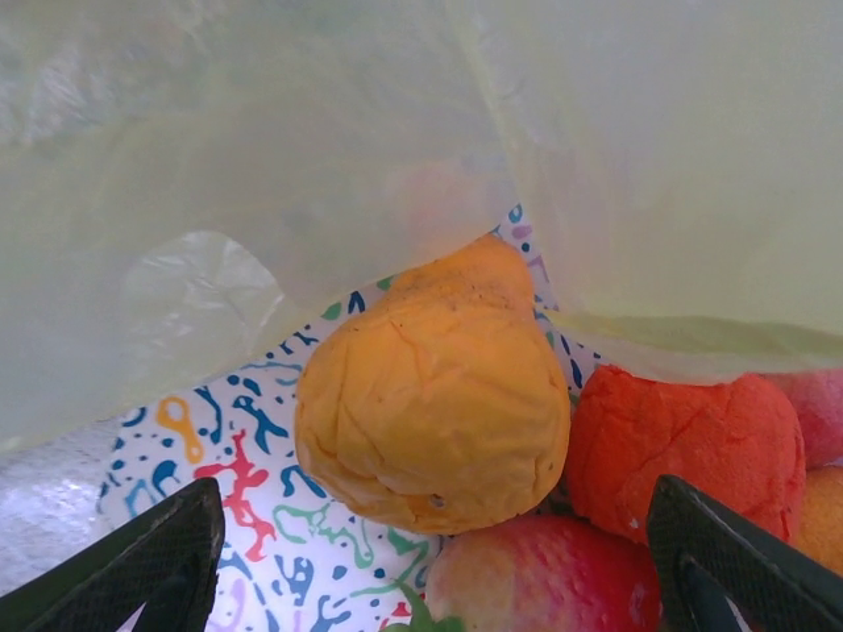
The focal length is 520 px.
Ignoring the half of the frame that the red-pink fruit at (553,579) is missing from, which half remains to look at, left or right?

right

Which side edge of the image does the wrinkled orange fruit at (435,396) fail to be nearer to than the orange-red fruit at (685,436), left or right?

right

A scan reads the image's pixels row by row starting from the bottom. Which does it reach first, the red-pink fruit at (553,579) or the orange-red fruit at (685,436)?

the red-pink fruit

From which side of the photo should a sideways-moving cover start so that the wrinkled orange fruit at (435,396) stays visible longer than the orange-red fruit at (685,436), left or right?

right

